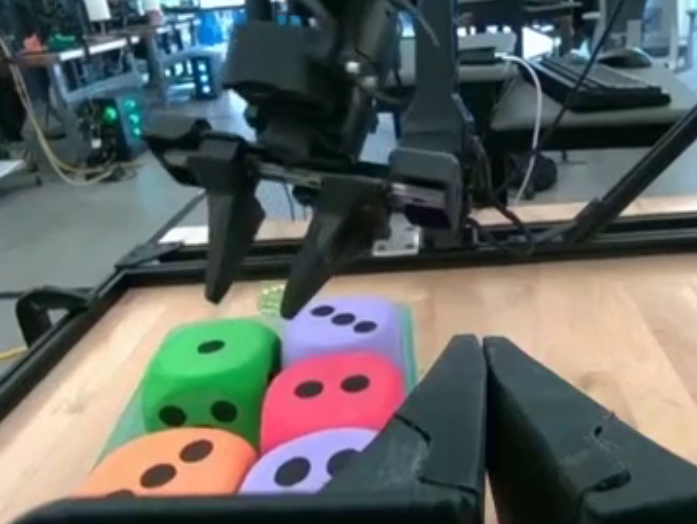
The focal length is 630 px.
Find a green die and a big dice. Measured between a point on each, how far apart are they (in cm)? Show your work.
Green die: at (211, 369), depth ≈ 39.9 cm
Big dice: at (335, 390), depth ≈ 36.4 cm
Gap across the image ≈ 8.4 cm
Depth gap = 39.9 - 36.4 = 3.5 cm
Distance = √(gap across the image² + depth gap²) = √(8.4² + 3.5²) = 9.1 cm
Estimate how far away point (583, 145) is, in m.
1.018
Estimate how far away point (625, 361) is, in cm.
50.9
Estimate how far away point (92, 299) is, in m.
0.645
